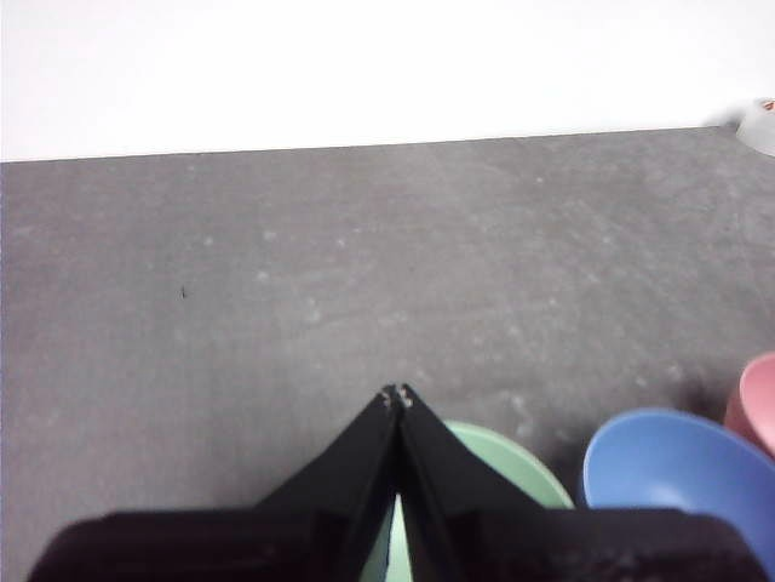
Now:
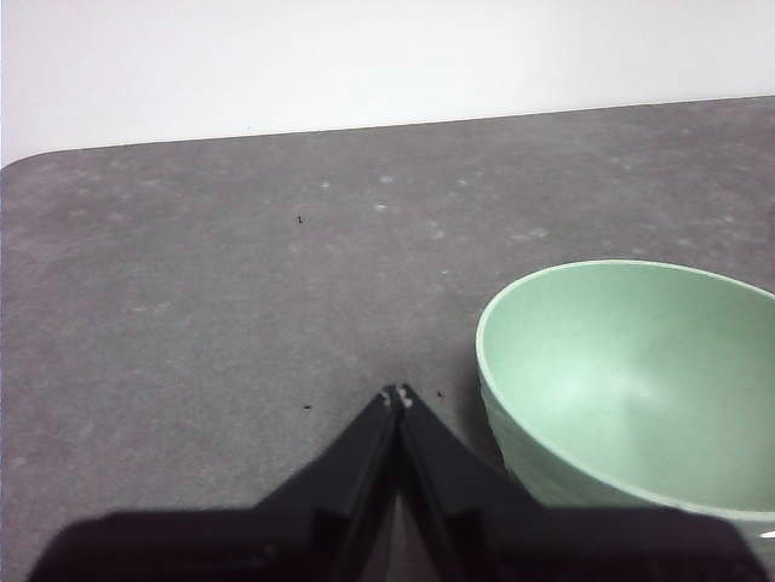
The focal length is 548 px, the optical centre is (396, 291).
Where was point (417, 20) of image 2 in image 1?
[301, 53]
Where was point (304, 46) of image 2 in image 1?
[184, 73]
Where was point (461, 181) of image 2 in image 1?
[339, 241]
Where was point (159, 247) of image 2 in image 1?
[42, 332]
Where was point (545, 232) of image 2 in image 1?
[406, 315]
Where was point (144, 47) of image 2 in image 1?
[6, 69]
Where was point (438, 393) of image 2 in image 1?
hidden
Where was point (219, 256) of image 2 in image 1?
[105, 345]
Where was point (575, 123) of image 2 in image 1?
[448, 160]
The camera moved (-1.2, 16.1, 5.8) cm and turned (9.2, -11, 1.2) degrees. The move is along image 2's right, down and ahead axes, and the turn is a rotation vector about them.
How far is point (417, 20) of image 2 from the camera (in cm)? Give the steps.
Match in image 1: (301, 53)
Lens distortion: small
With the camera's turn undone = (301, 53) rotated by (-9.2, 11, -1.2) degrees = (406, 155)
Shift in y = 155 - 20 = 135 px
Pixels from centre = 155 - 291 = -136 px
Depth = (focal length * move down - pixels from centre * move ahead) / shift = (548 * 16.1 - (-136) * 5.8) / 135 = (8822.8 - (-788.8)) / 135 = 9611.6 / 135 = 71.2 cm
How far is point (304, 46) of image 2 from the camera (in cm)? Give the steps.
Match in image 1: (184, 73)
Lens distortion: small
With the camera's turn undone = (184, 73) rotated by (-9.2, 11, -1.2) degrees = (302, 181)
Shift in y = 181 - 46 = 135 px
Pixels from centre = 181 - 291 = -110 px
Depth = (focal length * move down - pixels from centre * move ahead) / shift = (548 * 16.1 - (-110) * 5.8) / 135 = (8822.8 - (-638)) / 135 = 9460.8 / 135 = 70.1 cm
